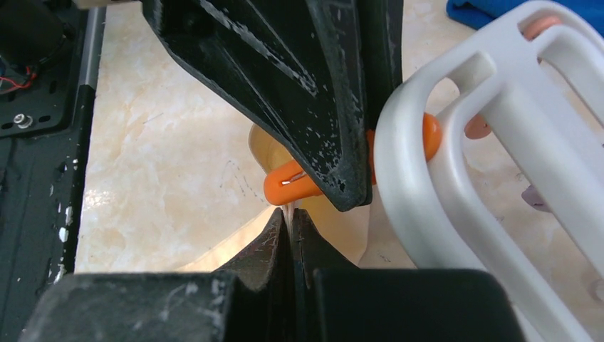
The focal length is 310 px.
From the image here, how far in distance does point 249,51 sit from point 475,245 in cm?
7.3

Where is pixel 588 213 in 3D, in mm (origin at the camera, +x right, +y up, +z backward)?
(80, -11, -85)

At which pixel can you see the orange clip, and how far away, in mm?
(292, 187), 112 mm

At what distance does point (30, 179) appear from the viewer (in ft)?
0.859

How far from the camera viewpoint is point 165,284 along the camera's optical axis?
0.033 m

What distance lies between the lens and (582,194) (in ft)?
0.277

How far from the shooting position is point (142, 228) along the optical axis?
0.237m

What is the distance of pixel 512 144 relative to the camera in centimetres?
9.0

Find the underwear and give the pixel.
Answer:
(228,253)

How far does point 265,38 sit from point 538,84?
0.081 m

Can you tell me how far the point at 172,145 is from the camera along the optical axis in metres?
0.261

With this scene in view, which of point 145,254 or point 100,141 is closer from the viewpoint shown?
point 145,254

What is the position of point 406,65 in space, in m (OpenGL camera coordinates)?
(0.089, 0.092, -0.262)

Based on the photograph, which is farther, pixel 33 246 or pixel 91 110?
pixel 91 110

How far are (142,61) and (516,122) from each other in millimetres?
319

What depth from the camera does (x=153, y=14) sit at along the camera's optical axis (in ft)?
0.276

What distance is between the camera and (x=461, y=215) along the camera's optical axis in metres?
0.066

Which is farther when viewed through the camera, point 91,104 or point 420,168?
point 91,104

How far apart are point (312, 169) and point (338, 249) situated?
0.137 metres
